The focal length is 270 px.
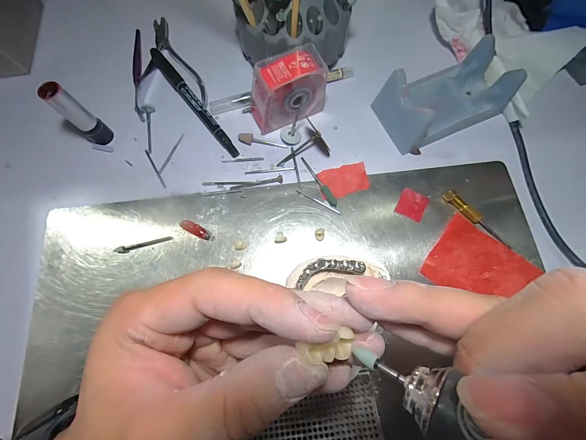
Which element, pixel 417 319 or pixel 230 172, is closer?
pixel 417 319

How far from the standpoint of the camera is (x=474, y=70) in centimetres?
24.6

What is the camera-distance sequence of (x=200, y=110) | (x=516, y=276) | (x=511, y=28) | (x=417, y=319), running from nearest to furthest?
1. (x=417, y=319)
2. (x=516, y=276)
3. (x=200, y=110)
4. (x=511, y=28)

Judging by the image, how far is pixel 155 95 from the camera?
10.34 inches

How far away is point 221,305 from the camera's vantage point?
0.091m

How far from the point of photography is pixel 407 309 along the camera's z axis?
88 millimetres

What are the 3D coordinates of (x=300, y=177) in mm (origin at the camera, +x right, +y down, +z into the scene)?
(6, -38, 237)

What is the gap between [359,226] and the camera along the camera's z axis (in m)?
0.224

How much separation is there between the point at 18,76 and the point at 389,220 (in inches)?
15.38

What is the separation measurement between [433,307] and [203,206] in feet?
0.629

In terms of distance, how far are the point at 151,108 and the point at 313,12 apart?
168mm

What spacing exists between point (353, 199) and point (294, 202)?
51mm

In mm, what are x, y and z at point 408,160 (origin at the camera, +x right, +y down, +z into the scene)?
(104, -54, 241)

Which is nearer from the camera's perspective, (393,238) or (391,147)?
(393,238)

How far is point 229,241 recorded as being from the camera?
0.723 feet

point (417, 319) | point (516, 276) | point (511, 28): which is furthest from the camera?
point (511, 28)

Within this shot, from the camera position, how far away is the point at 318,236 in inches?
8.58

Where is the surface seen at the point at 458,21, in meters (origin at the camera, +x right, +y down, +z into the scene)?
(0.151, -0.181, 0.244)

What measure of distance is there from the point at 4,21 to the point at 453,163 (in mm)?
437

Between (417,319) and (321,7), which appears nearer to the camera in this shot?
(417,319)

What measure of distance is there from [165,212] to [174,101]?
115mm

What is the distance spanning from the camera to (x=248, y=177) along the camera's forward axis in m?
0.237

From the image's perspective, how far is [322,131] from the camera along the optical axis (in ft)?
0.815
